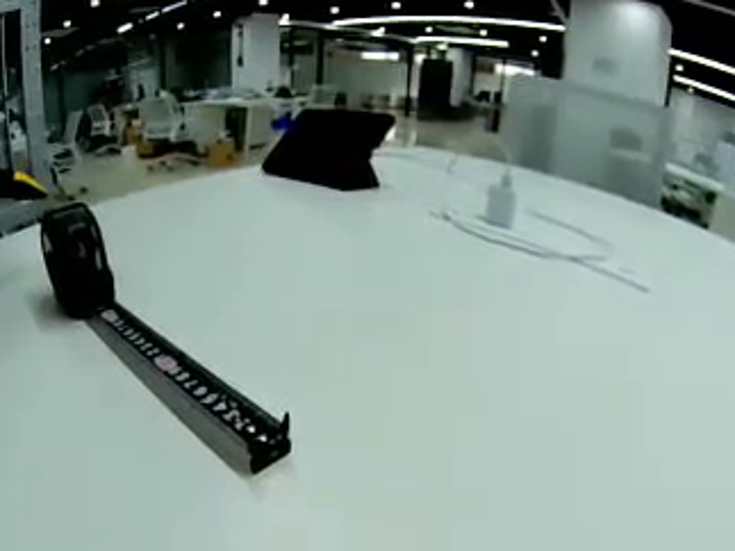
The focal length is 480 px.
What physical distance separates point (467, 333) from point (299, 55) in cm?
598.7

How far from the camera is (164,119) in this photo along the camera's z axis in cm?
388.7

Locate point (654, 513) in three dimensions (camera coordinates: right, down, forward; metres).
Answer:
(0.142, 0.106, 0.182)

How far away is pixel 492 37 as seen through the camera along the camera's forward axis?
537.3cm

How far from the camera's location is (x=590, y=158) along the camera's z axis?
113.3 centimetres

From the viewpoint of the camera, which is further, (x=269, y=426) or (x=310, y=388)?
(x=310, y=388)

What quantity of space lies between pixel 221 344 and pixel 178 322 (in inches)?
1.82

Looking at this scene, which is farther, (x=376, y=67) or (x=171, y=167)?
(x=376, y=67)

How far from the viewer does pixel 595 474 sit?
206mm

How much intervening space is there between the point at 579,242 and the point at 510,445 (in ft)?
1.319

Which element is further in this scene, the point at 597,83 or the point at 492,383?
the point at 597,83

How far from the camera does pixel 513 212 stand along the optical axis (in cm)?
56.8

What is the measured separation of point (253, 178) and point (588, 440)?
1.996 feet

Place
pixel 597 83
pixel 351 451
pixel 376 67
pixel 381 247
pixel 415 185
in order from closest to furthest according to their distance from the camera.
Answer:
1. pixel 351 451
2. pixel 381 247
3. pixel 415 185
4. pixel 597 83
5. pixel 376 67

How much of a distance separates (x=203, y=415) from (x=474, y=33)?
6253 mm

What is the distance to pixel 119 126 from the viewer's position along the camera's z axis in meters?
4.145

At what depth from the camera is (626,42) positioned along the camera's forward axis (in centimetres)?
395.0

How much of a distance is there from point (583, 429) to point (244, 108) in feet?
13.924

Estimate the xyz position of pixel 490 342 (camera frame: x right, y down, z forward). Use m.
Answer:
(0.083, 0.043, 0.315)

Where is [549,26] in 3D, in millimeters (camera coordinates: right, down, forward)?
(2133, -3081, 4946)

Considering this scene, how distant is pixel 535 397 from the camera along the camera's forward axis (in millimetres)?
263

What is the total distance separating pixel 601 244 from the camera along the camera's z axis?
1.845 ft

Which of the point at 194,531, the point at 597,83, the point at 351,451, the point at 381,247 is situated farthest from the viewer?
the point at 597,83
